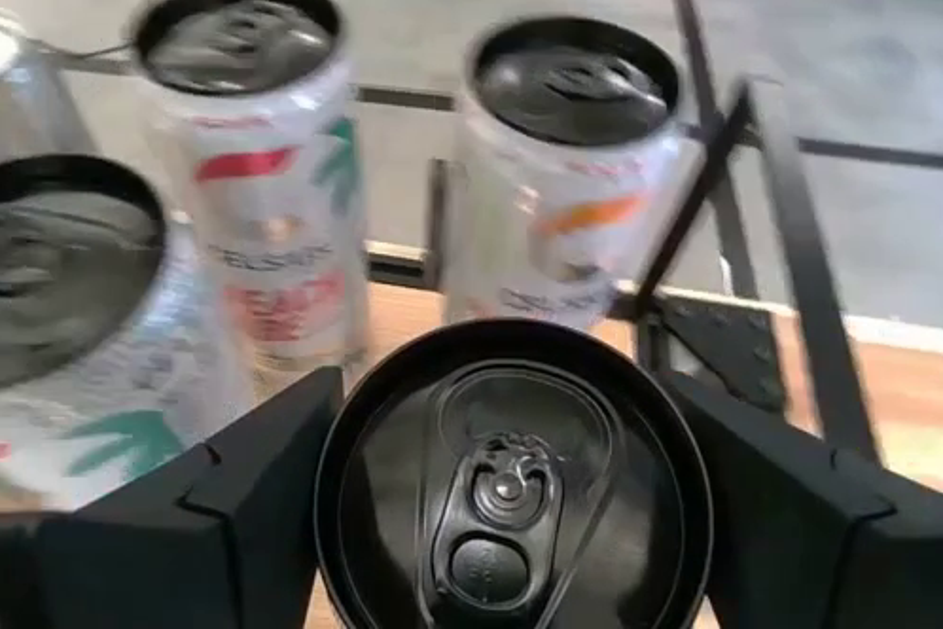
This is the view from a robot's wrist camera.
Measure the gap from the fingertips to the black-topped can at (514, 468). Around 2.4 centimeters to the black-topped can at (514, 468).
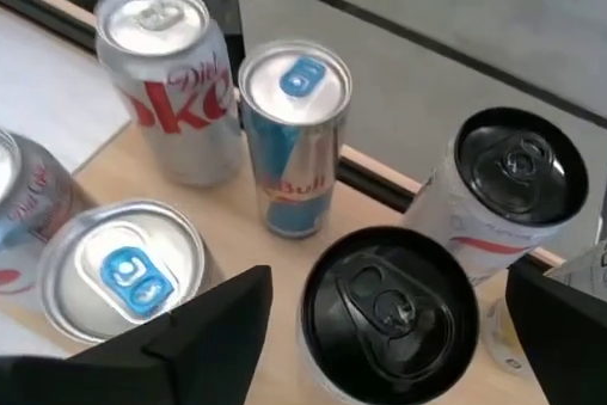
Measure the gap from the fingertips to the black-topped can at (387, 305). Around 1.4 centimeters to the black-topped can at (387, 305).
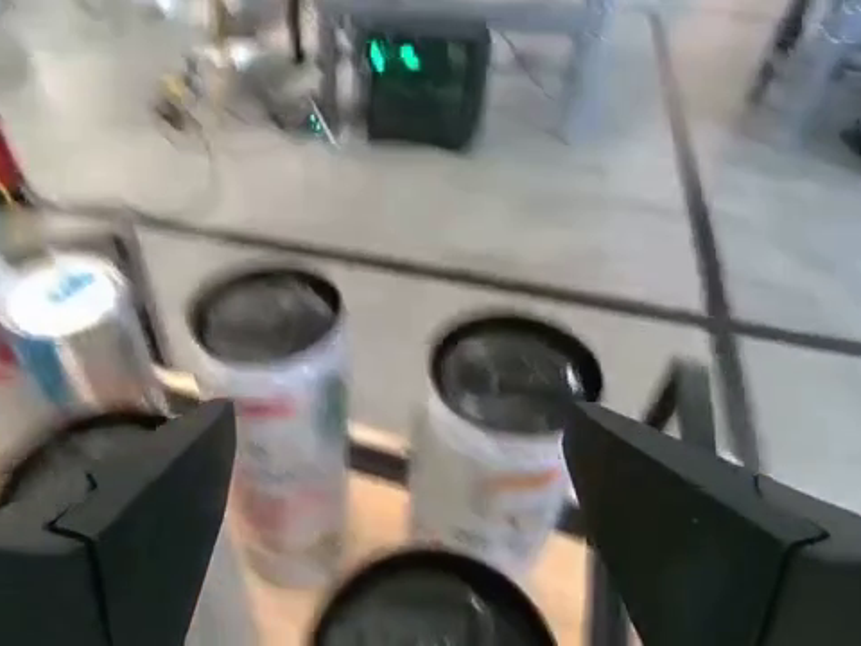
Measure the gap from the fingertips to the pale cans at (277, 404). Around 9.3 centimeters to the pale cans at (277, 404).
